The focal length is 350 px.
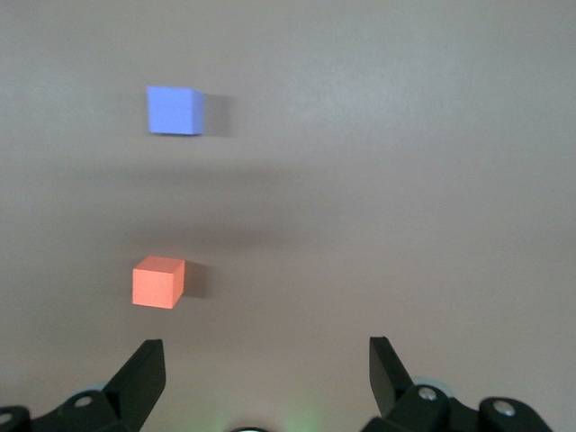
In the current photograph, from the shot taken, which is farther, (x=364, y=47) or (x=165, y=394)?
(x=165, y=394)

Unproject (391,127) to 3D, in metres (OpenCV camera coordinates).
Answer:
(0.153, -0.136, 0.523)

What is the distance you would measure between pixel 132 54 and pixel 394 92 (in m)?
0.387

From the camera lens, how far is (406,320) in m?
0.608

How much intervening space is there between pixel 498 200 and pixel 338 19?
0.368 metres

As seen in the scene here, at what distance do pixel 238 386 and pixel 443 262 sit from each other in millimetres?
435

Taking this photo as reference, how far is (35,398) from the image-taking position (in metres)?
0.669

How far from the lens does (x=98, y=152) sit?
542mm

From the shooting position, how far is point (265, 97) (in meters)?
0.516

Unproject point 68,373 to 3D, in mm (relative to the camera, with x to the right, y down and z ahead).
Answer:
(-419, 296, 653)

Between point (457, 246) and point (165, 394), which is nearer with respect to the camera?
point (457, 246)

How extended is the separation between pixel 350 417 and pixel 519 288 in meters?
0.388

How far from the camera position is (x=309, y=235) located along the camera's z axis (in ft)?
1.874

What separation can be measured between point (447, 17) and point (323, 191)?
0.300 metres

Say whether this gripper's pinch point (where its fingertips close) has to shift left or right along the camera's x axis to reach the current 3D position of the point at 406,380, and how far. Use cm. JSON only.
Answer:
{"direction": "right", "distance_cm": 4.9}

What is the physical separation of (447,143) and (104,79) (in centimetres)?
52.4

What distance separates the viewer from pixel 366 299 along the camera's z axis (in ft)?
1.965

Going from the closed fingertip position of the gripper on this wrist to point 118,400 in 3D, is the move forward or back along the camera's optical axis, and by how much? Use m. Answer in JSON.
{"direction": "back", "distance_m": 0.051}

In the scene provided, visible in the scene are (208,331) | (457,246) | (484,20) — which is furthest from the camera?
(208,331)

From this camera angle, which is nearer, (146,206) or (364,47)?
(364,47)

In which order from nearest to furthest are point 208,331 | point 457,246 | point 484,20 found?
point 484,20 → point 457,246 → point 208,331

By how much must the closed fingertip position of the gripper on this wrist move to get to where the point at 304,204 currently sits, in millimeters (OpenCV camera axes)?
(34, -80, 394)

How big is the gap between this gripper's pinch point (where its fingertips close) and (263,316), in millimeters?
464

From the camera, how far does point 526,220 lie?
1.827 feet

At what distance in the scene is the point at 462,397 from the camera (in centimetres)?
64.7

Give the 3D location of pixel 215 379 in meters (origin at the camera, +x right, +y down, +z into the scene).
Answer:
(-0.140, 0.303, 0.648)

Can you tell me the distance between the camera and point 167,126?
1.551 ft
